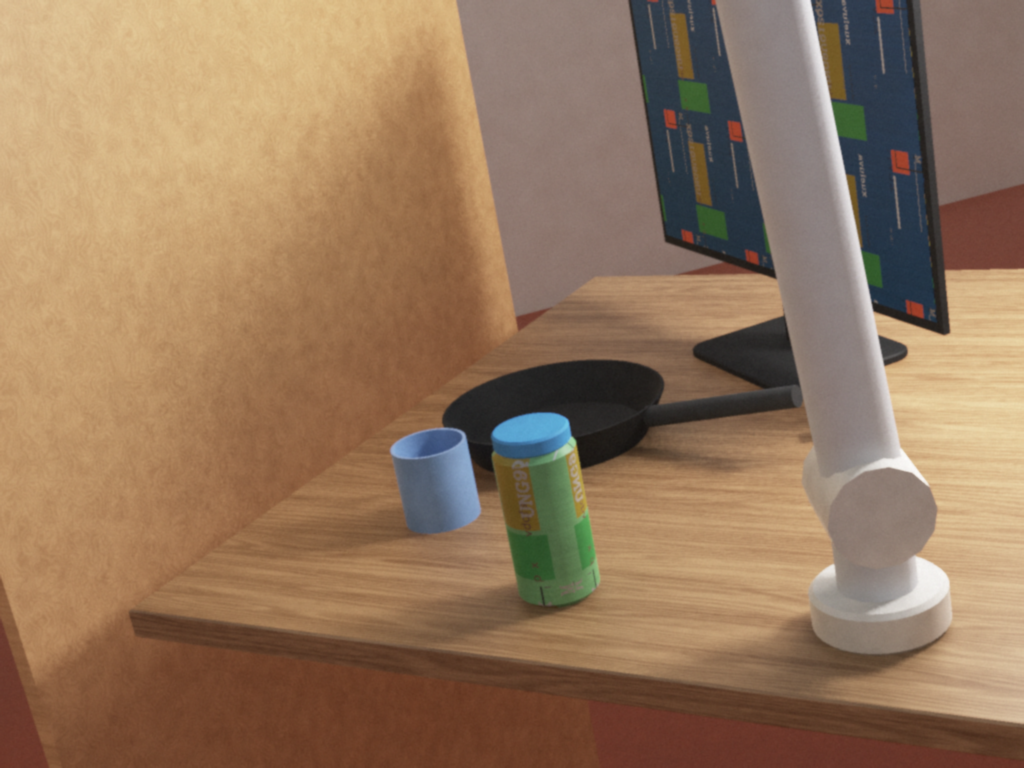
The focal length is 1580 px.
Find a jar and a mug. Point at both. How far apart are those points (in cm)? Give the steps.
Jar: at (545, 510), depth ≈ 129.5 cm
Mug: at (435, 480), depth ≈ 150.0 cm
Gap in the image plane ≈ 10.1 cm
Depth gap = 150.0 − 129.5 = 20.5 cm
Total distance = √(gap in the image plane² + depth gap²) = √(10.1² + 20.5²) = 22.9 cm
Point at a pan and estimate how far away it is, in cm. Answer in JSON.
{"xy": [595, 406], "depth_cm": 175.3}
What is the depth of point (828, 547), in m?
1.346
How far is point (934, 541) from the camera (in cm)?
132.2
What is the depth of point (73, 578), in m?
1.623
